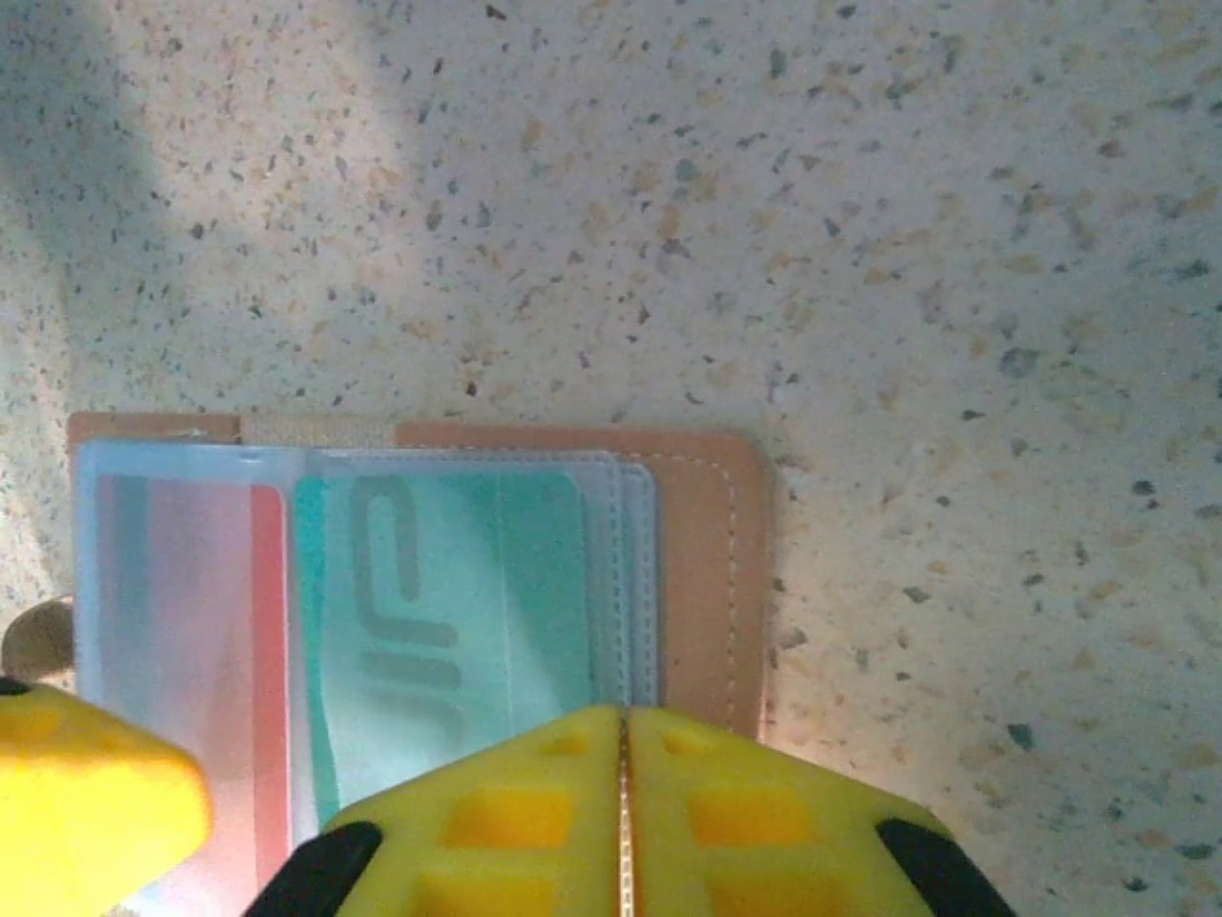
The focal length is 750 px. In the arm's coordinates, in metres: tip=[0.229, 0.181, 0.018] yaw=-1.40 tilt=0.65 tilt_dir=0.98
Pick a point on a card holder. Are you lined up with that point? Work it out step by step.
Card holder: at (707, 554)
Spot straight below the gripper: (660, 718)
Offset right in the image: about 0.008 m
Offset up in the image: about 0.023 m
Image right, in the arm's axes = (cos(yaw), sin(yaw)) = (cos(-1.40), sin(-1.40)) = (0.170, -0.985)
Image up, in the arm's axes = (-sin(yaw), cos(yaw)) = (0.985, 0.170)
Move = offset right * image right + offset up * image up = 0.008 * (0.170, -0.985) + 0.023 * (0.985, 0.170) = (0.024, -0.004) m
Goal = tip + move = (0.229, 0.181) + (0.024, -0.004) = (0.253, 0.177) m
Distance to move = sqrt(0.024^2 + (-0.004)^2) = 0.024 m
Lined up (within 0.02 m)? 0.024 >= 0.02, so no
